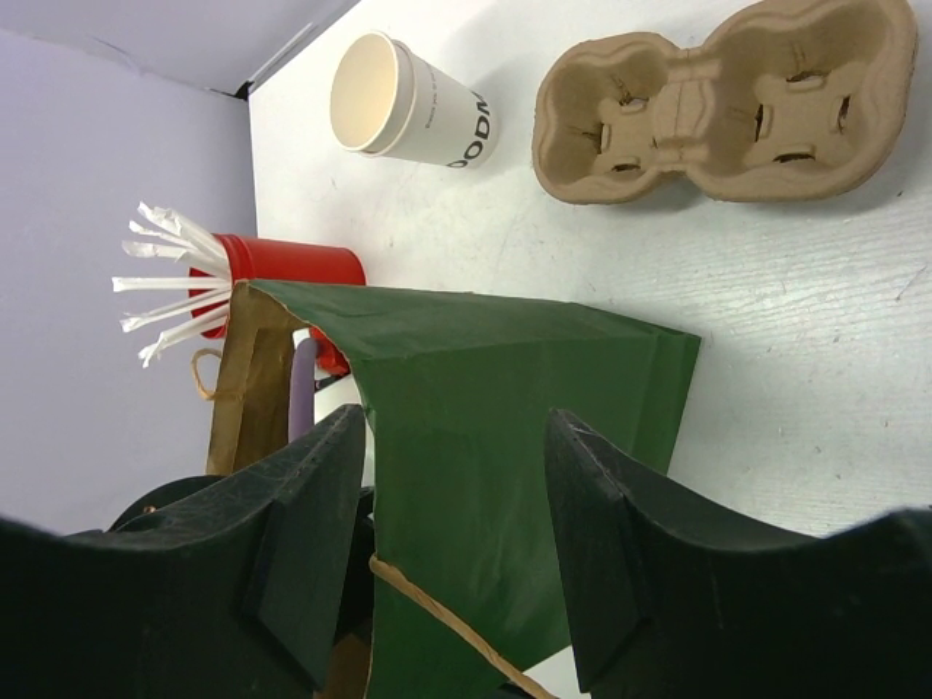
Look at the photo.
Q1. Figure out the length of the lidless white cup. [inches] Round it. Don't use digits.
A1. five inches

Q2. What's the depth to the brown pulp cup carrier, in inches? Round it. Don't use digits.
A2. thirteen inches

Q3. How wide does the hand have to open to take the lidless white cup, in inches? Round it. Don't use digits.
A3. three inches

Q4. the depth at the lidless white cup, in inches? Round it. Don't use digits.
A4. sixteen inches

